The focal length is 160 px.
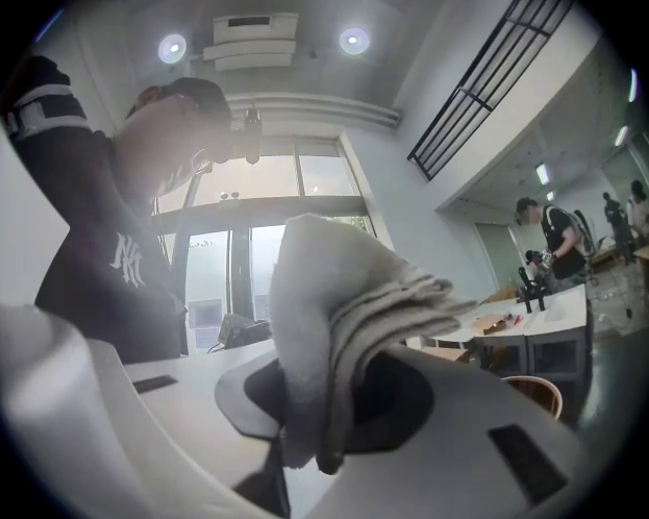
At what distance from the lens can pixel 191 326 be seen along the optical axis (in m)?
1.311

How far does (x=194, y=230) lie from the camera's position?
64.17 inches

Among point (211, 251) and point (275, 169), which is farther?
point (275, 169)

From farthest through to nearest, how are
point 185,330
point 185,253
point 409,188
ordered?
point 409,188 > point 185,253 > point 185,330

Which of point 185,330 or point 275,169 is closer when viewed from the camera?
point 185,330

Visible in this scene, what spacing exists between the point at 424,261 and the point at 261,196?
2360 millimetres

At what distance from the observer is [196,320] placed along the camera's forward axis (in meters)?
1.347

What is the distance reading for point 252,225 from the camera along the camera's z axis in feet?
6.006

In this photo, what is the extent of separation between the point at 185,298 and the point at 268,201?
5.051 ft

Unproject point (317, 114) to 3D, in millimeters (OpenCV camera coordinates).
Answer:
(-144, -2867, 2433)

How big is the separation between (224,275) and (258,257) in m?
0.436

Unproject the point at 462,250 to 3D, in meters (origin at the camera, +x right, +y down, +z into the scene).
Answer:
(2.221, -0.131, 2.070)

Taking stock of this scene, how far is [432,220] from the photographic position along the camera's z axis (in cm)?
214.1

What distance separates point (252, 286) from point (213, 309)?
499 millimetres

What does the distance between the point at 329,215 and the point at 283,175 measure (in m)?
0.992

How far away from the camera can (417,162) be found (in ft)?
8.244

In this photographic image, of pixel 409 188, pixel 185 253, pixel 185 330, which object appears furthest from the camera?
pixel 409 188

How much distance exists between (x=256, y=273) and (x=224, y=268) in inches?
14.88

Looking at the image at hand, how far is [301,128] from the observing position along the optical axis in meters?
2.587

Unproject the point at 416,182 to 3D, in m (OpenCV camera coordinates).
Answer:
(1.633, -1.356, 2.403)

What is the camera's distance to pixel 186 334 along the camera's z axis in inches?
50.12

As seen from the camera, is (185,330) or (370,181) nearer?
(185,330)

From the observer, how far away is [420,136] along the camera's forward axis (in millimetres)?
2331
